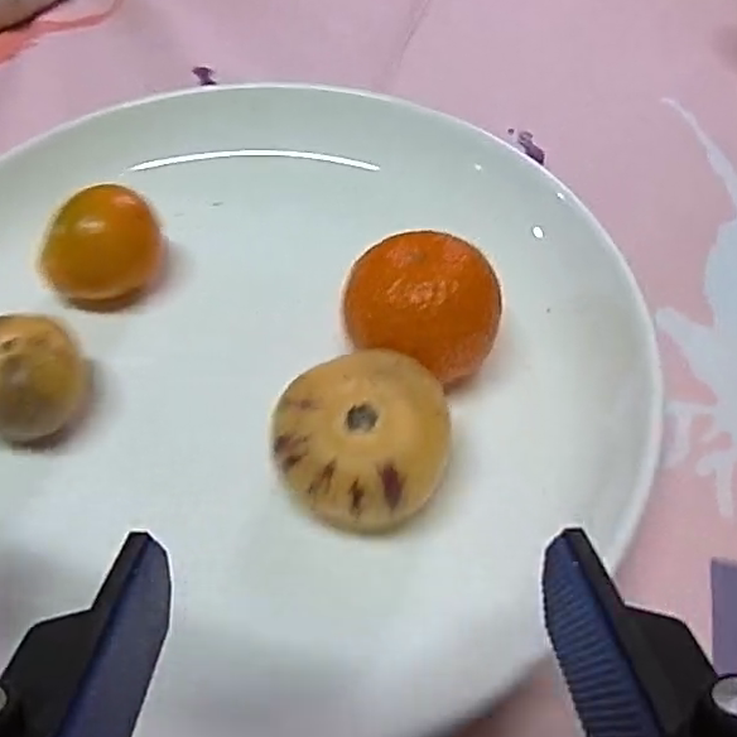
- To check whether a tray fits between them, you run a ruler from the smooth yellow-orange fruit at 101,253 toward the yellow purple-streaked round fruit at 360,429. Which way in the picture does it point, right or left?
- Right.
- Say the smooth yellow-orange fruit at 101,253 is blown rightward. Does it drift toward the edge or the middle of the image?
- The middle.
